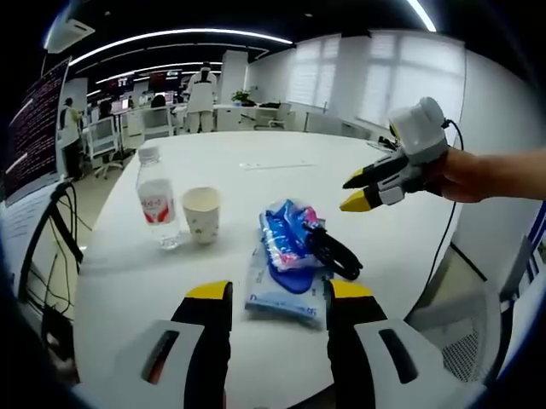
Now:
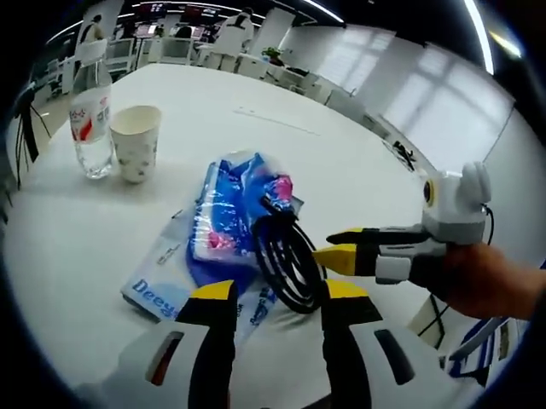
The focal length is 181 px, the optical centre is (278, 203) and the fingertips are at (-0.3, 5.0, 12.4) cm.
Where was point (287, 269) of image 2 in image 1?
[331, 262]
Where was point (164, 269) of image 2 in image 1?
[262, 284]
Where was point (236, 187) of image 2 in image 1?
[280, 224]
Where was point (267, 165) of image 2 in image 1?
[296, 205]
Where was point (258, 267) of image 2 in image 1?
[315, 265]
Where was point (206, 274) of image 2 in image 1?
[287, 278]
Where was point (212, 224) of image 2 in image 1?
[279, 250]
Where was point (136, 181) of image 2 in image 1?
[209, 242]
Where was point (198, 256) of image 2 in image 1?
[281, 269]
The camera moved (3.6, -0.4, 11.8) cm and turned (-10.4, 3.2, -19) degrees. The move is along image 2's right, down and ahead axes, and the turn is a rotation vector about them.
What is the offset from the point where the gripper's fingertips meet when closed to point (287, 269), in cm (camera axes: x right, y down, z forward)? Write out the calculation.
Match in image 1: (331, 262)
Lens distortion: too large to triangulate
Estimated depth ~ 15.6 cm
Right of the camera ~ 0.8 cm
Down from the camera ~ 6.0 cm
From the fingertips = (right, down, depth) - fingertips = (0.8, 6.0, 15.6) - (-0.3, 5.0, 12.4) = (1.1, 1.0, 3.2) cm
Between the fingers? no
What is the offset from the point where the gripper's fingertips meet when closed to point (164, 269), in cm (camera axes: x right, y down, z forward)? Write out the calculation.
Match in image 1: (262, 284)
Lens distortion: too large to triangulate
Estimated depth ~ 12.9 cm
Right of the camera ~ -10.2 cm
Down from the camera ~ 5.9 cm
From the fingertips = (right, down, depth) - fingertips = (-10.2, 5.9, 12.9) - (-0.3, 5.0, 12.4) = (-9.9, 0.9, 0.5) cm
Between the fingers? no
